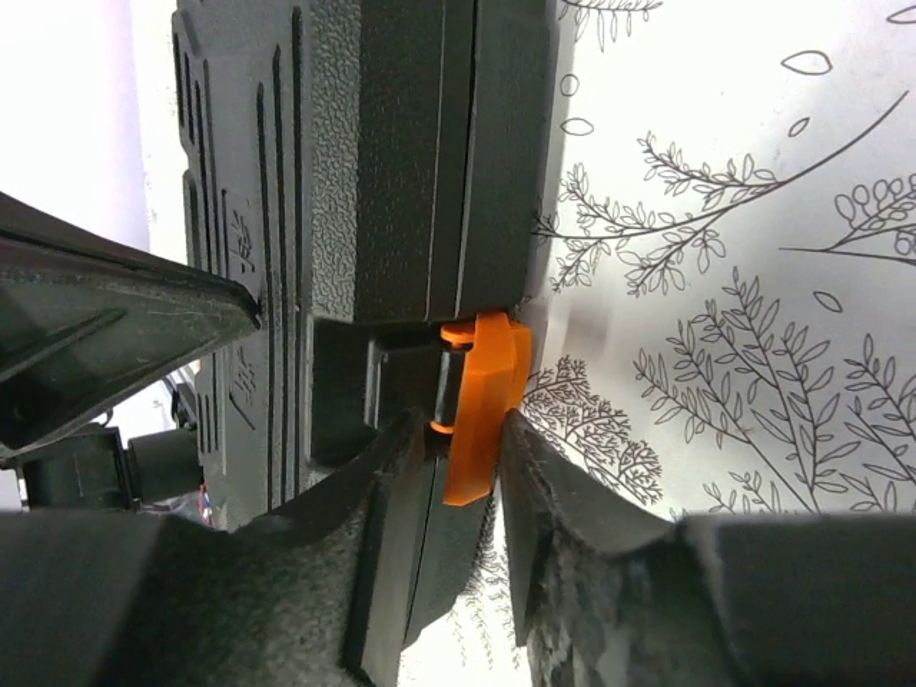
(1) State the lateral offset of the orange latch at (497,364) with respect to the gripper tips. (in m)
Solution: 0.009 m to the right
